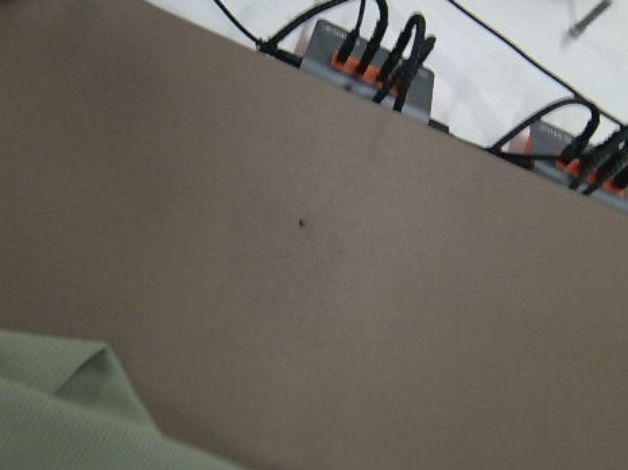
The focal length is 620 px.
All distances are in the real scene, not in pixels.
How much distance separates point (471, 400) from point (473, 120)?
9.92 inches

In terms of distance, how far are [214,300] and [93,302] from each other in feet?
0.164

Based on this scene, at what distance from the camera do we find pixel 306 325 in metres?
0.275

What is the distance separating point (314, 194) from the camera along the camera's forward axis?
29.7 cm

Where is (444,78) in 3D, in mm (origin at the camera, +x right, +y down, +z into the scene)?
(98, -118, 479)

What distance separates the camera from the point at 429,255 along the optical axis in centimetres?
30.6

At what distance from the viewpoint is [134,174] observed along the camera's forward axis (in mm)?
272

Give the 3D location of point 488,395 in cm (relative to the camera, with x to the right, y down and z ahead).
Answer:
(8.1, 7.5, 29.2)

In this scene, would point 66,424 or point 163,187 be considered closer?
point 66,424

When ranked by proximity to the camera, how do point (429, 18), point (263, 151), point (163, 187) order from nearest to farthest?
point (163, 187) < point (263, 151) < point (429, 18)

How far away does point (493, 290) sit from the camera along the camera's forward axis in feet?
1.021

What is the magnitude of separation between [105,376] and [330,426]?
0.096 metres

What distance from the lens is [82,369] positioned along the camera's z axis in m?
0.239

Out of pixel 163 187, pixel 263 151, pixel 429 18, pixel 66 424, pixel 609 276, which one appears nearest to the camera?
pixel 66 424

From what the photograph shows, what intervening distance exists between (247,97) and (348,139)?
0.054 meters

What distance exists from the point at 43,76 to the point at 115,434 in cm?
15.8

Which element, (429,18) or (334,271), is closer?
(334,271)

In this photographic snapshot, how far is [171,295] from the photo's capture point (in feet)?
0.854

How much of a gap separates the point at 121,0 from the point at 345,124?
122 mm

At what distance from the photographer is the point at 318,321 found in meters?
0.277

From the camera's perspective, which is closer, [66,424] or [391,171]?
[66,424]

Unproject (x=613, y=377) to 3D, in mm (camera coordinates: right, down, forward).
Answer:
(150, 72, 317)

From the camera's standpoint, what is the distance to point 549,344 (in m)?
0.311
